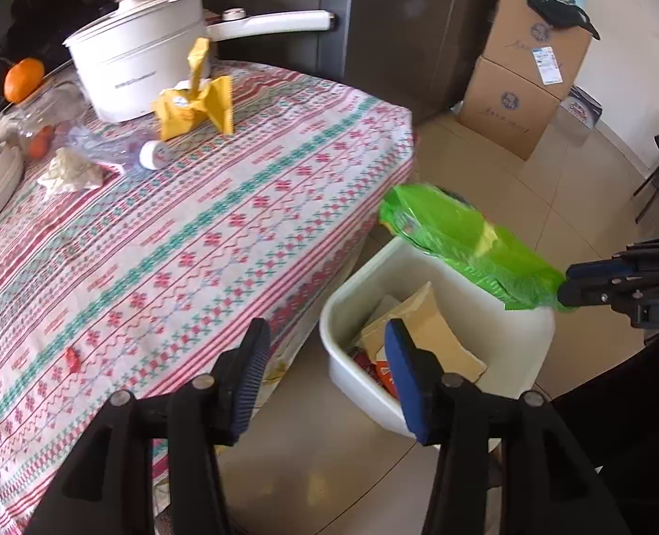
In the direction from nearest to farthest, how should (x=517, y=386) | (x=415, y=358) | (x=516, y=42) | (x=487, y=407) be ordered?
1. (x=487, y=407)
2. (x=415, y=358)
3. (x=517, y=386)
4. (x=516, y=42)

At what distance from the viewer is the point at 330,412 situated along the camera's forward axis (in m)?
0.444

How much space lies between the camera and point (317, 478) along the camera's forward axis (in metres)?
0.385

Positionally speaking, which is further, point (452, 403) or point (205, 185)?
point (205, 185)

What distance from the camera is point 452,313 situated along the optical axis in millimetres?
418

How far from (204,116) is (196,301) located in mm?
224

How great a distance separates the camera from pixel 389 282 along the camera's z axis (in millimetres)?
388

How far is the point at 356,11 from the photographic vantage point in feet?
1.117

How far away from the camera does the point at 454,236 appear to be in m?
0.173

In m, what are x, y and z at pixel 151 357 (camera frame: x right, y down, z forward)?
(-0.132, 0.069, 0.179)

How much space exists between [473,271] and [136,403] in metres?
0.198

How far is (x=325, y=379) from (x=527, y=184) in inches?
34.89

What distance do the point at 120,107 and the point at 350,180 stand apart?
0.351 m

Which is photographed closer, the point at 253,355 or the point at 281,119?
the point at 253,355

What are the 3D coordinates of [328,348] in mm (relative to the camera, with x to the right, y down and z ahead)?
(-1, 69, 243)

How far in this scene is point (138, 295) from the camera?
0.668 feet

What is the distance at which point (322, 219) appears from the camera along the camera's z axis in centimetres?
24.7

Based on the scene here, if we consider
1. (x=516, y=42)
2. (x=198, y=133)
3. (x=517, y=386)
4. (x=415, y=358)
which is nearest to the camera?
(x=415, y=358)

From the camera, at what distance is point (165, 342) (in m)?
0.188

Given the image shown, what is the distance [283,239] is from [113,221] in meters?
0.189

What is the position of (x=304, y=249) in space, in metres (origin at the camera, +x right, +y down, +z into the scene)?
(-0.020, -0.014, 0.232)

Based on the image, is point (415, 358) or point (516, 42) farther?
point (516, 42)

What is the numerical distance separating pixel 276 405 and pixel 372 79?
2.134ft
